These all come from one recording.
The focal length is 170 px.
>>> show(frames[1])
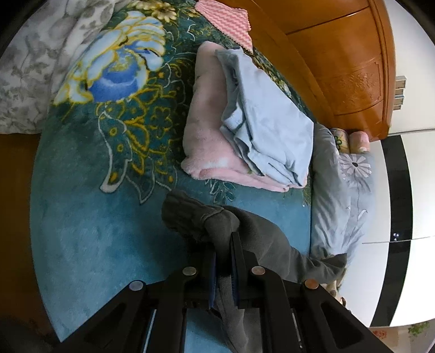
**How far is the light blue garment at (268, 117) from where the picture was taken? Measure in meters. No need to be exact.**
Maybe 0.22 metres.

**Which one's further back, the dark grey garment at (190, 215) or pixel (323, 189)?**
pixel (323, 189)

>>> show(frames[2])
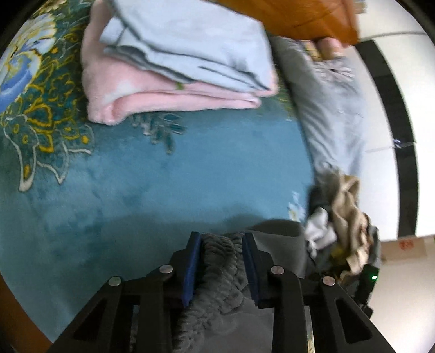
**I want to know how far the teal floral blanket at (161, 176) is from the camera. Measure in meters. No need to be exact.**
0.18 metres or so.

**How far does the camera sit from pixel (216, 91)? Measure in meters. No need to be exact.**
Pixel (216, 91) sits about 0.20 metres away.

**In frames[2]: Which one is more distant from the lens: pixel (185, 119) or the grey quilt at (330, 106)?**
That would be the grey quilt at (330, 106).

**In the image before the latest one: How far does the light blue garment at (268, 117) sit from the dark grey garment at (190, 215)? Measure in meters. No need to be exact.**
It's about 0.18 metres.

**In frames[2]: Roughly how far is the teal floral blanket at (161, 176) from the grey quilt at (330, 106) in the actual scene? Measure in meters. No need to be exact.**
0.57 metres

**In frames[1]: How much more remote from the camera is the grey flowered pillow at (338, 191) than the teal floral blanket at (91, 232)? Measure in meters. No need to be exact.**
About 0.41 metres.

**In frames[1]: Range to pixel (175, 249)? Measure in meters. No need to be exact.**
The camera is 0.20 metres from pixel (175, 249).

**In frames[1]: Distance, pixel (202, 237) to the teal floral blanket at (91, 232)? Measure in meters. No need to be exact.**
That's roughly 0.12 metres.

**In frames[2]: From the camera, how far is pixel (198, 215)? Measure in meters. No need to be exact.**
The depth is 0.21 metres.

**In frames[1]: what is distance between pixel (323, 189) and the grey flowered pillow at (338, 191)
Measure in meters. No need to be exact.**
approx 0.07 metres

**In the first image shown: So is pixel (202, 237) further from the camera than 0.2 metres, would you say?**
No.

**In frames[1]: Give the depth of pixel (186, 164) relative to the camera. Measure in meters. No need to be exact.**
0.20 metres or so.

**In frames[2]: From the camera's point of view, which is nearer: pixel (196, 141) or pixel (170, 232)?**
Pixel (170, 232) is closest.

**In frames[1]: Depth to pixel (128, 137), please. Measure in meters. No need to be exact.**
It's roughly 0.17 metres from the lens.

